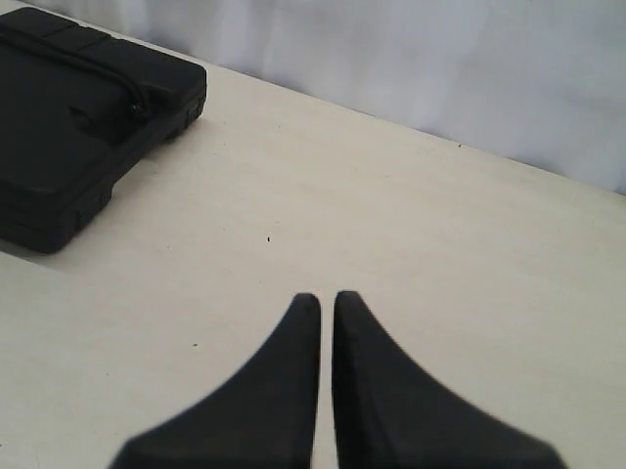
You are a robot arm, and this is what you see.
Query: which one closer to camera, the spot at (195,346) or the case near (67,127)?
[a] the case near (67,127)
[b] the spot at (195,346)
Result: b
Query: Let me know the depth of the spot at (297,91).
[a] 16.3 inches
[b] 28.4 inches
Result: b
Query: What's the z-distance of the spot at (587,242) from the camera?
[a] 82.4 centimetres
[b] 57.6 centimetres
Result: b
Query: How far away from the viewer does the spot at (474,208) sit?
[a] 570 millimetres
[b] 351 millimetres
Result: a
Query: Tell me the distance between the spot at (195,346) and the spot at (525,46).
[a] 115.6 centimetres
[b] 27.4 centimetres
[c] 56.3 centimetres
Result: c
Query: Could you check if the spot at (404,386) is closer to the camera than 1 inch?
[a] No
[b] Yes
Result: a
